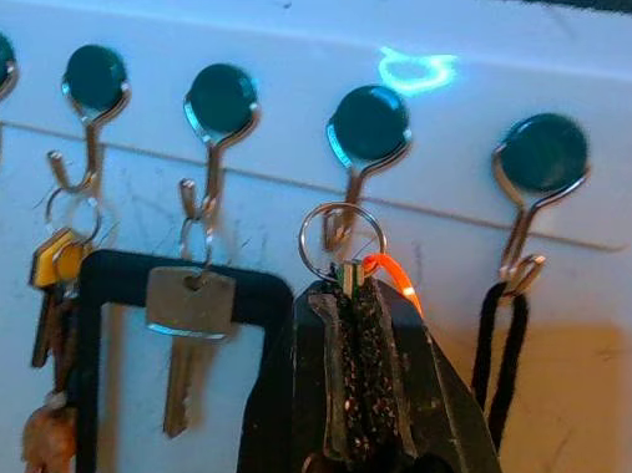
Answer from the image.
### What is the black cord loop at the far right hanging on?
A metal hook

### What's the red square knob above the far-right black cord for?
It's round and dark green, not a red square.

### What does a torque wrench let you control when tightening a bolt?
How much torque is applied

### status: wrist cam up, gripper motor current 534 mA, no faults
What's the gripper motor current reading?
534 mA

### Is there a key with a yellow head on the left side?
Yes, at the left.

### Where along the depth axis is the point at pixel (628, 207), counting from the camera? (in centimetres)
11.7 centimetres

### How long would a straight line from the point at pixel (628, 207) to the round dark cap at pixel (369, 123) be? (in centimetres)
6.2 centimetres

